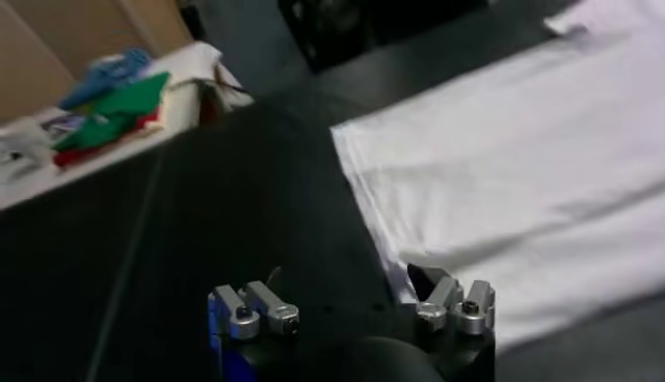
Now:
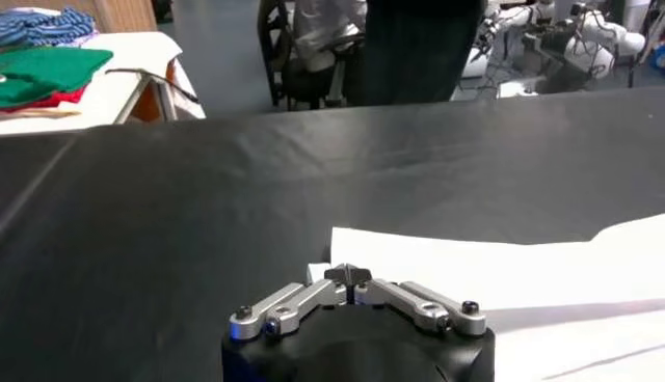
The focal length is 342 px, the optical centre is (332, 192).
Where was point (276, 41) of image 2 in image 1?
[301, 14]
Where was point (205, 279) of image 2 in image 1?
[290, 220]
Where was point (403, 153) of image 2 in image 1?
[436, 74]
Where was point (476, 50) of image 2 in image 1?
out of view
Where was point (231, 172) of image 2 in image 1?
[289, 137]
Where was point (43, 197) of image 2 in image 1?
[159, 195]
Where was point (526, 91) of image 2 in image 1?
out of view
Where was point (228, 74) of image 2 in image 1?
[266, 62]
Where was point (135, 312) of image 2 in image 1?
[247, 254]
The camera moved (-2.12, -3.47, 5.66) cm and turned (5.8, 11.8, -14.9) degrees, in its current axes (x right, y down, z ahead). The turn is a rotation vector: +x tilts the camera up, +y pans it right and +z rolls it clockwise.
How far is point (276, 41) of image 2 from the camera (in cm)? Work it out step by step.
In image 1: (301, 14)
Lens distortion: small
Corrected for the turn = (301, 14) rotated by (-5.8, -11.8, 14.9) degrees = (274, 41)
Parallax in x = 274 - 276 = -2 px, too small to triangulate
Depth ≈ 160.0 cm
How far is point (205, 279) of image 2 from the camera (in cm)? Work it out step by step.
In image 1: (290, 220)
Lens distortion: small
Corrected for the turn = (290, 220) rotated by (-5.8, -11.8, 14.9) degrees = (204, 235)
Parallax in y = 235 - 279 = -44 px
Pixels from centre = 235 - 192 = 43 px
Depth = (focal length · move down - pixels from centre · move ahead) / parallax = (342 · (-3.47) - 43 · 5.66) / (-44) = (-1186.74 - 243.38) / (-44) = -1430.12 / (-44) = 32.5 cm
